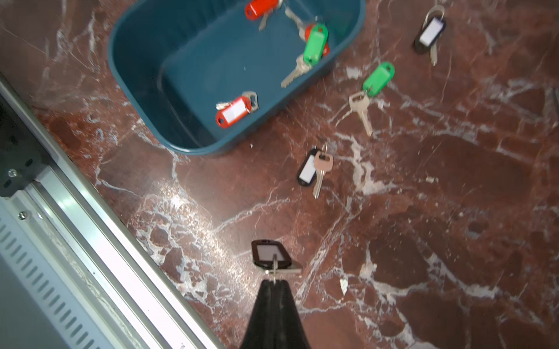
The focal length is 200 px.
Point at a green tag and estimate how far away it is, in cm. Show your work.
Pixel: (383, 74)
Edges: (366, 92), (392, 64)
Size in pixels = √((392 − 366)² + (92 − 64)²) = 38 px
Actual size ≈ 4.9 cm
Depth = focal length × actual size ÷ size in pixels = 200 × 4.9 ÷ 38 = 25.8 cm
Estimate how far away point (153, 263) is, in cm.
24.1
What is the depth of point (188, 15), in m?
0.232
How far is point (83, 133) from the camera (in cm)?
25.6
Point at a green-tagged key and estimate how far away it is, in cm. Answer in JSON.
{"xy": [319, 33], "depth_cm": 24.7}
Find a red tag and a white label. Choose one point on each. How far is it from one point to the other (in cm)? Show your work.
Red tag: at (235, 112), depth ≈ 24.5 cm
White label: at (307, 172), depth ≈ 24.2 cm
Gap across the image ≈ 11.3 cm
Depth gap = 24.5 − 24.2 = 0.3 cm
Total distance = √(gap across the image² + depth gap²) = √(11.3² + 0.3²) = 11.3 cm
